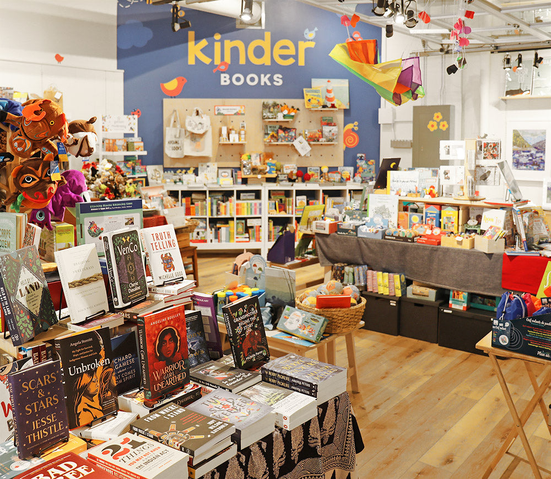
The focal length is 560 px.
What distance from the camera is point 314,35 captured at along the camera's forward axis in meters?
9.31

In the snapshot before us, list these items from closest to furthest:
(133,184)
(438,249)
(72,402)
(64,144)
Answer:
(72,402), (64,144), (438,249), (133,184)

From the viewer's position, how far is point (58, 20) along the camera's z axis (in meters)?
7.81

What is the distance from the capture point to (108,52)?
8508mm

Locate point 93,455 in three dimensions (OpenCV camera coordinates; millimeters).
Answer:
(-534, 635, 1639)

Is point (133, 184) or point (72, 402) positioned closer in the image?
point (72, 402)

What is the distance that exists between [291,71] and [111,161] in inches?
137

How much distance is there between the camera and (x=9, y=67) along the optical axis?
725 centimetres

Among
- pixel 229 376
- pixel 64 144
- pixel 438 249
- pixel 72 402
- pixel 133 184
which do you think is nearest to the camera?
pixel 72 402

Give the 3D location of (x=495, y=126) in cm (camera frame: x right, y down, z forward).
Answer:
(334, -172, 847)

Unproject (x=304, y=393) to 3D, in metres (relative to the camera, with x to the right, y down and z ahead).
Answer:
(0.11, 0.59, 2.15)

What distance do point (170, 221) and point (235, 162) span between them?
111 inches

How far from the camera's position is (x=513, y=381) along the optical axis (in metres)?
4.29

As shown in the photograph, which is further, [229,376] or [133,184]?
[133,184]

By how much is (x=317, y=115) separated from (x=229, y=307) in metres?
7.52

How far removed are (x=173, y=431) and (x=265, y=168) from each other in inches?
299

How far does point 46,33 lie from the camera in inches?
303

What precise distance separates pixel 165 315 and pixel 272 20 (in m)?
8.06

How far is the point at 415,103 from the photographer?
9352 millimetres

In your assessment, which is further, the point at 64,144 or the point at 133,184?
the point at 133,184

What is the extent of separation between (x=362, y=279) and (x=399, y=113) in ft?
15.7

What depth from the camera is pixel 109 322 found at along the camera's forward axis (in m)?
2.19

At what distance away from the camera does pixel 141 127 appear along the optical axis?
8.95 m
